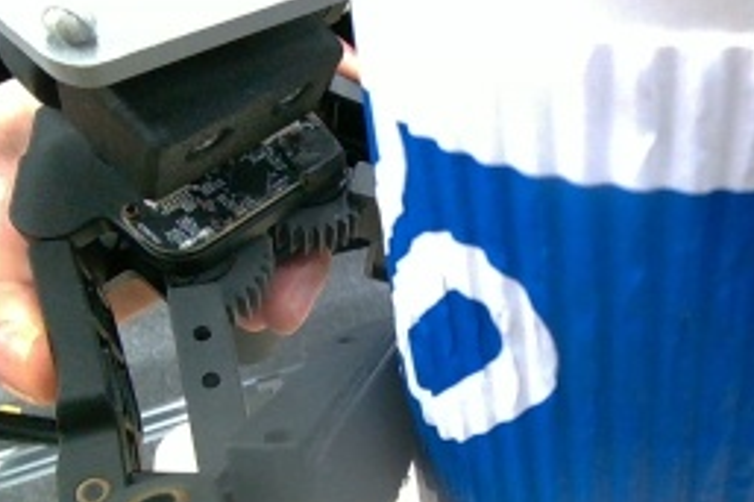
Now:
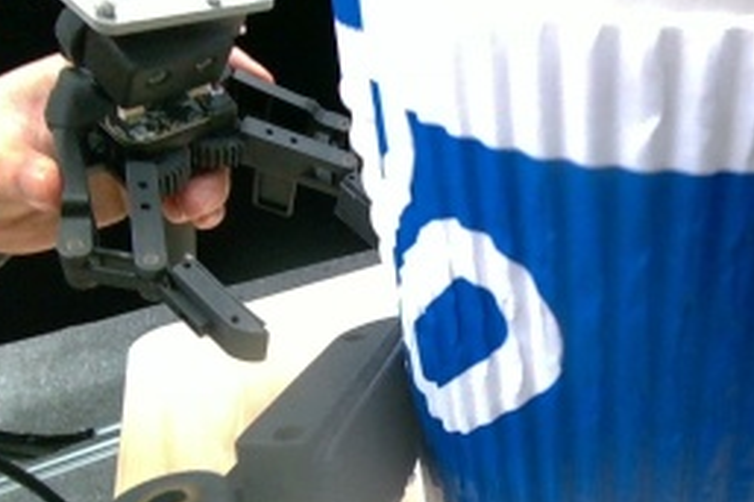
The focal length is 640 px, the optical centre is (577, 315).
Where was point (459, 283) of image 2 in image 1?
moved
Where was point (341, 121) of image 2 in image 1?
hidden
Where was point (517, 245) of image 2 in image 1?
moved
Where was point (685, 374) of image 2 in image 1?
moved
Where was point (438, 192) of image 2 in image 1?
moved
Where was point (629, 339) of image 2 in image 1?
moved
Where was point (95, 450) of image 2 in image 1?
hidden
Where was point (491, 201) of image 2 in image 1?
moved
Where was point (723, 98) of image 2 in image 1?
moved
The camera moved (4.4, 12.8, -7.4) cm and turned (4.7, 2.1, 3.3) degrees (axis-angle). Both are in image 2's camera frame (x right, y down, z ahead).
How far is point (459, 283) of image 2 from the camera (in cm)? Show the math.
Same point in image 1: it moved, so can't triangulate
Estimated depth ≈ 6.2 cm
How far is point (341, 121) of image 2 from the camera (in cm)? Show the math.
Same point in image 1: hidden, so can't triangulate
Estimated depth ≈ 29.4 cm
